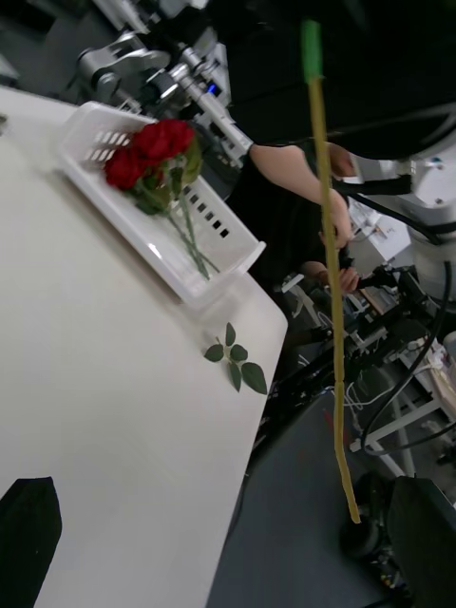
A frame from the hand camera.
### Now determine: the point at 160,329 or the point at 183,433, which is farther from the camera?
The point at 160,329 is the farther one.

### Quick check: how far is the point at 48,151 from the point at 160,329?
It comes to 37.1 cm.

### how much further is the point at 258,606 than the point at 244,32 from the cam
113.6 cm farther.

